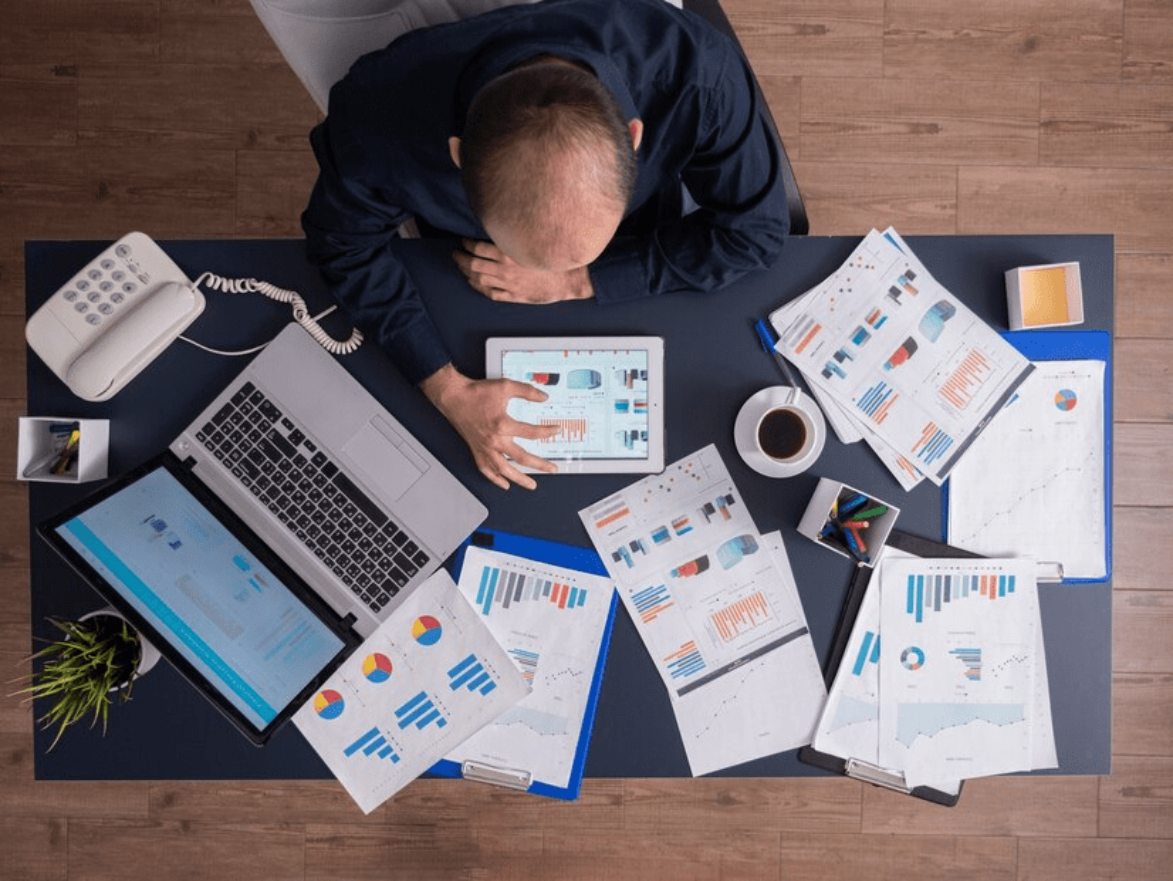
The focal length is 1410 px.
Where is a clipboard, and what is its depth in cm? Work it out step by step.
Pixel: (838, 657)
Endpoints: (866, 782), (895, 529)
Size in pixels = √((895 − 866)² + (782 − 529)²) = 255 px
Actual size ≈ 34.3 cm
Distance from the camera = focal length × actual size / size in pixels = 1410 × 34.3 / 255 = 189.7 cm
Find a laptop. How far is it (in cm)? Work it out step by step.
Pixel: (269, 533)
Endpoints: (137, 623), (413, 439)
Size in pixels = √((413 − 137)² + (623 − 439)²) = 332 px
Actual size ≈ 44.6 cm
Distance from the camera = focal length × actual size / size in pixels = 1410 × 44.6 / 332 = 189.4 cm
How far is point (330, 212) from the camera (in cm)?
181.0
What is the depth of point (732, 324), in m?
1.91
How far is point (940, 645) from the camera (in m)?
1.91
